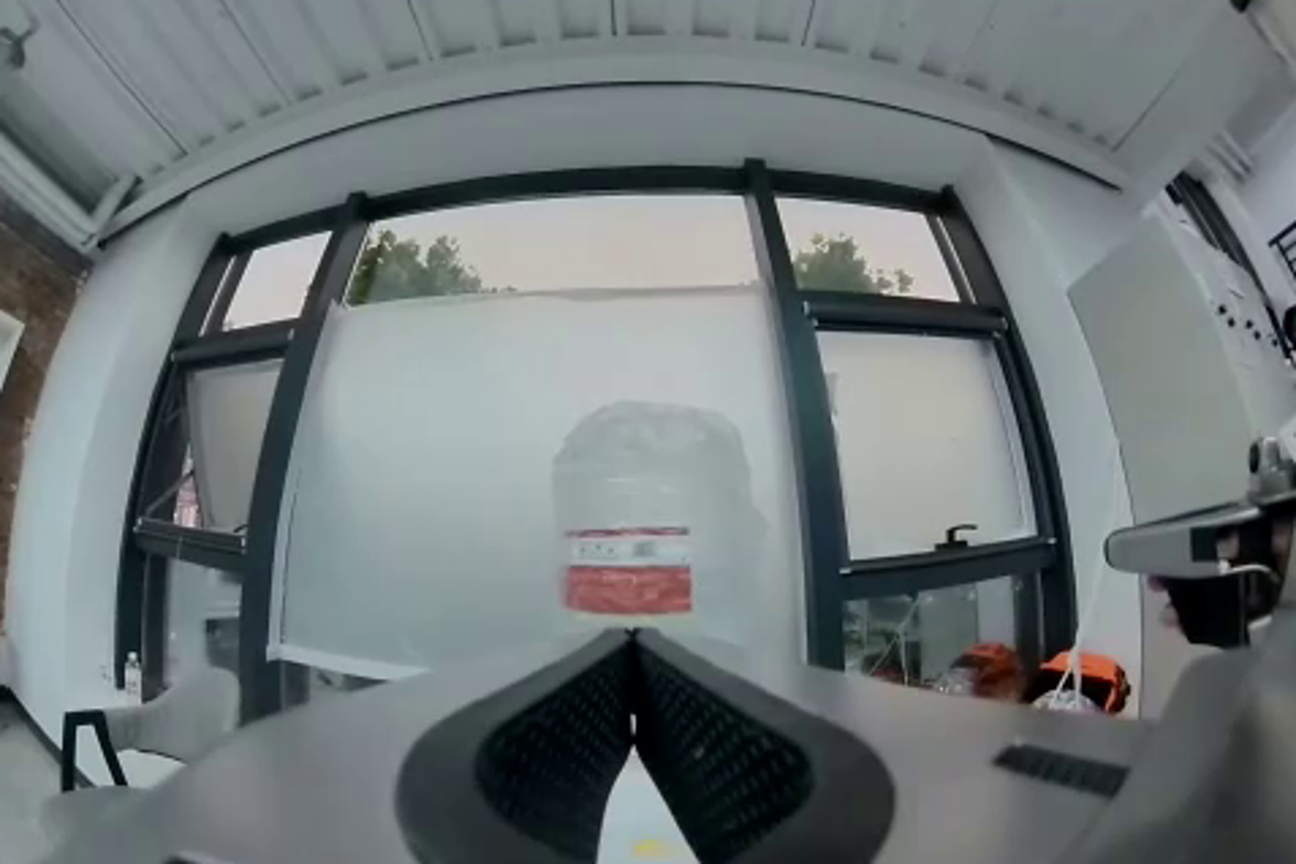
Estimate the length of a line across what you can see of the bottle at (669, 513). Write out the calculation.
Physical size ≈ 27.1 cm
Opposite edges: (551, 500), (762, 525)
Size in pixels = √((762 − 551)² + (525 − 500)²) = 212 px
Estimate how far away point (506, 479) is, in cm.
114.0
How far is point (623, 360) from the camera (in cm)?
122.8
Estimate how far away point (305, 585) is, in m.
1.072
